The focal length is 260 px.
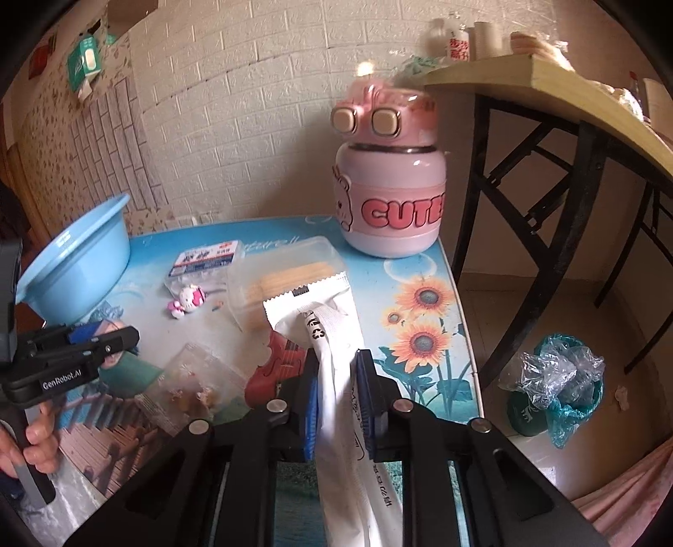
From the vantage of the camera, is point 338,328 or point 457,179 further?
point 457,179

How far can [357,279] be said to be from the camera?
0.22 m

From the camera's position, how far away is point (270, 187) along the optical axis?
0.76 m

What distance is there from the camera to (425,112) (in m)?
0.16

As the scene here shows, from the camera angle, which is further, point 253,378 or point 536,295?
point 536,295

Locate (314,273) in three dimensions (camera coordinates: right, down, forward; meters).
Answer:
(-0.019, -0.013, 0.217)

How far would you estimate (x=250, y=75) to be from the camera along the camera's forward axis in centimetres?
50.1

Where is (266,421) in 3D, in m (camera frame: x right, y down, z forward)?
(-0.022, 0.040, 0.069)

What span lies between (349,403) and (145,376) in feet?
0.55

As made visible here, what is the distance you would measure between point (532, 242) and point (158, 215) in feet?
4.01

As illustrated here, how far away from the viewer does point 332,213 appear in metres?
0.80

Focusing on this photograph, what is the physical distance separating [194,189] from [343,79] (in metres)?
0.62

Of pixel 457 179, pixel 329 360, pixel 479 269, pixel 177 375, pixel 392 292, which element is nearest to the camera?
pixel 329 360

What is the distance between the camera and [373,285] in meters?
0.21

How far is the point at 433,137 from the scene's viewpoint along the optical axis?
0.17m

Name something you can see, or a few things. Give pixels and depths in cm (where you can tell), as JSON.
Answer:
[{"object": "long white sachet", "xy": [332, 349], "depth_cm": 11.1}, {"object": "plastic bag", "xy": [551, 383]}]

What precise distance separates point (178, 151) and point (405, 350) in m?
0.94

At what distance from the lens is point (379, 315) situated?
0.619 feet
